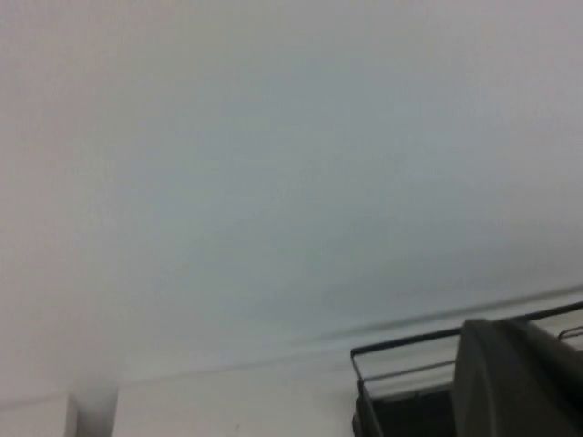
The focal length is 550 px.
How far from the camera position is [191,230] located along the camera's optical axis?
57.2 cm

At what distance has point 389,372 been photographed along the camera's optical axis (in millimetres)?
703

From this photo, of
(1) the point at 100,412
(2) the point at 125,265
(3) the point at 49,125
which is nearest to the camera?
(3) the point at 49,125

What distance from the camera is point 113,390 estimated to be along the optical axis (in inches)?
28.49

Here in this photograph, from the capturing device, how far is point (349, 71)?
491 millimetres

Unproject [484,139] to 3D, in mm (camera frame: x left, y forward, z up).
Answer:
(-193, 548, 90)

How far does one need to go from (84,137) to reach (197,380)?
14.45 inches

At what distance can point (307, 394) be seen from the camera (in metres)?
0.691

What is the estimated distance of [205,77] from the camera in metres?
0.476

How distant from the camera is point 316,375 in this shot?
2.334 feet

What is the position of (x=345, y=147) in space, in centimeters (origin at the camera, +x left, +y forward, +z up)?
(-5.6, 53.7, 8.2)

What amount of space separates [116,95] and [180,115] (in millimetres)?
56

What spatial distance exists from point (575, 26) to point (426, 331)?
1.295 feet

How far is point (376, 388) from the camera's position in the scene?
68.6 centimetres

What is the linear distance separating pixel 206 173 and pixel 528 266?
40.1 centimetres

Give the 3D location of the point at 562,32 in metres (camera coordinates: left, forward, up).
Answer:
(-0.241, 0.490, 0.175)

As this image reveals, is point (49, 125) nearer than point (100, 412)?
Yes

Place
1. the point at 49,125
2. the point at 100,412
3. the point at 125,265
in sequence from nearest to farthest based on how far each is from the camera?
the point at 49,125 → the point at 125,265 → the point at 100,412

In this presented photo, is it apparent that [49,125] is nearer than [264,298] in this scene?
Yes

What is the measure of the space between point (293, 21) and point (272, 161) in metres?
0.131

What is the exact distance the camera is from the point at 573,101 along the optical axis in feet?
1.749

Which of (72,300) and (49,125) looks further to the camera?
(72,300)

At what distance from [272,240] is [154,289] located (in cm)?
14.5
